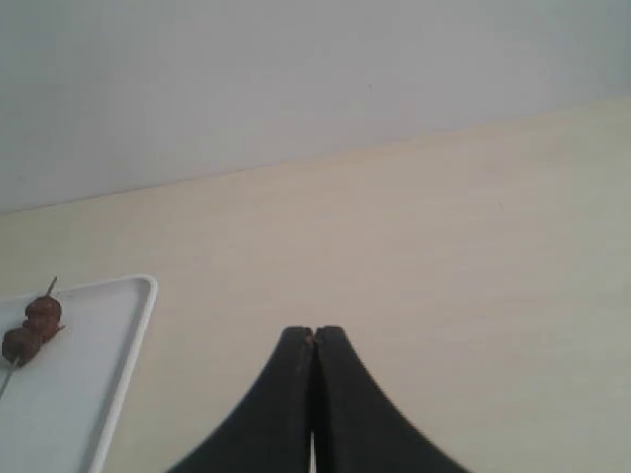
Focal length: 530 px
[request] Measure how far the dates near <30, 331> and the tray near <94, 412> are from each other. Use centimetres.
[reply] approx. 10.2 centimetres
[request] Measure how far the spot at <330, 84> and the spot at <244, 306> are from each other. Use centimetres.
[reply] approx. 31.2 centimetres
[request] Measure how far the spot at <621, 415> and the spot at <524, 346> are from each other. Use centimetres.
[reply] approx. 6.9 centimetres
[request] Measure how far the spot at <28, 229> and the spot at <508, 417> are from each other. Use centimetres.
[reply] approx. 58.2 centimetres
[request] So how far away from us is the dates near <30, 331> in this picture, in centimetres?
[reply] approx. 42.9 centimetres
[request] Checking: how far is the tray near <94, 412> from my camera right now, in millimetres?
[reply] approx. 375 millimetres
